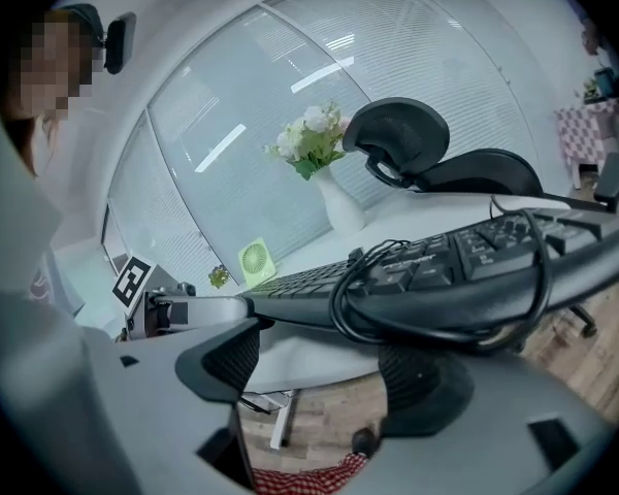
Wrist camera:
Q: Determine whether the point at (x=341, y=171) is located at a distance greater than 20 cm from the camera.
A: Yes.
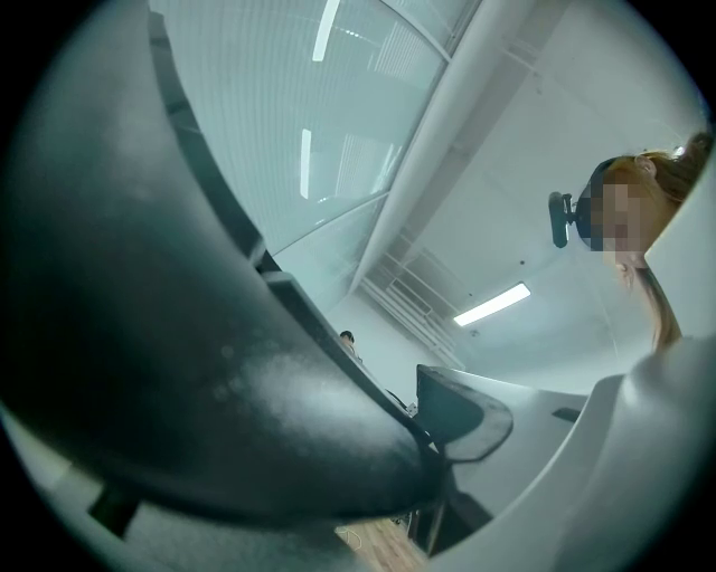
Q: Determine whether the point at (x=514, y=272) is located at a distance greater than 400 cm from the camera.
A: No.
